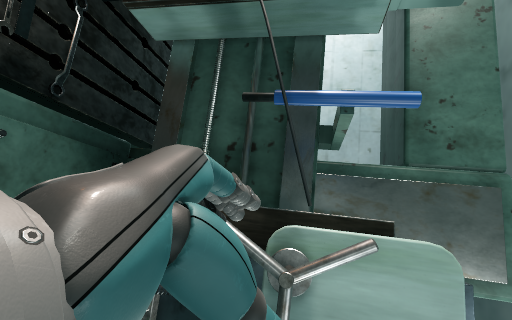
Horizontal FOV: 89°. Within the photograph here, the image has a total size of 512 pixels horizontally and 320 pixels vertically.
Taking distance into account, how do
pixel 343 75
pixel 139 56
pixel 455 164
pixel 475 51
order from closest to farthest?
pixel 455 164
pixel 475 51
pixel 139 56
pixel 343 75

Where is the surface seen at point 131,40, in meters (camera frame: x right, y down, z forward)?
(-0.701, -0.673, 1.475)

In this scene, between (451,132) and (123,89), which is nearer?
(451,132)

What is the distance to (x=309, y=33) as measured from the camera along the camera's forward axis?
848 mm

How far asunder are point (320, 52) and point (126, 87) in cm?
112.1

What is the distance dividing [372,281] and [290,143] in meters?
0.446

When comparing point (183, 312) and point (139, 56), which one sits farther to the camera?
point (139, 56)

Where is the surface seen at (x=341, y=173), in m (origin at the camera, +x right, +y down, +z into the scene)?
(0.345, 0.054, 1.056)

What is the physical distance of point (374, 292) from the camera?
0.437 metres

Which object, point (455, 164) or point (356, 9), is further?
point (455, 164)

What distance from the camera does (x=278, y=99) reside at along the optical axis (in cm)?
58.9

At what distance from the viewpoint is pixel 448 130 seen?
3.377ft

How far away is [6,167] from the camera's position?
753 millimetres

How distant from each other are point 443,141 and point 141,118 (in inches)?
61.39

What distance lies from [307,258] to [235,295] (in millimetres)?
401

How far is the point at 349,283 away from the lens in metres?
0.448

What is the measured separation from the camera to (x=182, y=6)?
0.796 meters

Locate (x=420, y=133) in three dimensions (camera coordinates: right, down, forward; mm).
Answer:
(658, -106, 1048)

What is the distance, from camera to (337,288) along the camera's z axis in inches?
17.70

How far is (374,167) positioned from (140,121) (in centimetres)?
132.8

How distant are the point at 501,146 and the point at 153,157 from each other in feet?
4.268

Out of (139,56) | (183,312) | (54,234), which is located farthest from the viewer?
(139,56)

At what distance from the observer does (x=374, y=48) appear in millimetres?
3698
